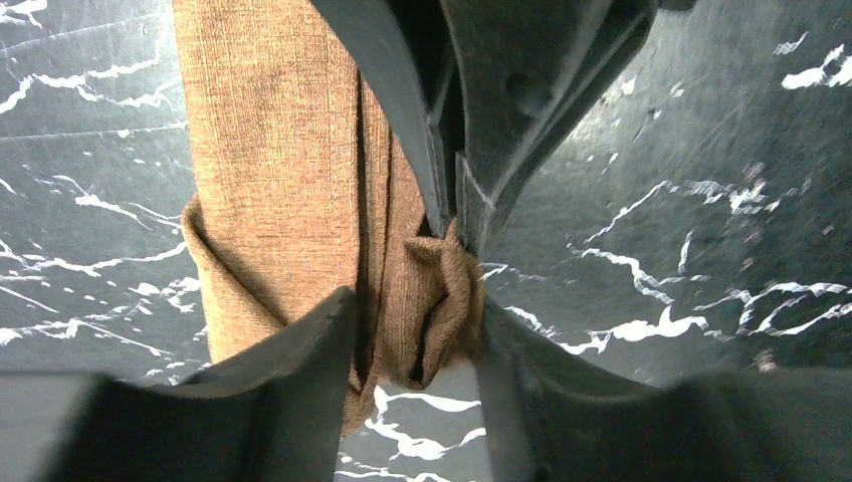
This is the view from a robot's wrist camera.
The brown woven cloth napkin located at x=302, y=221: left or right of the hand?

Left

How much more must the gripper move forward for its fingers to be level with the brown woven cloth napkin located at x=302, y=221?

Approximately 2.8 cm

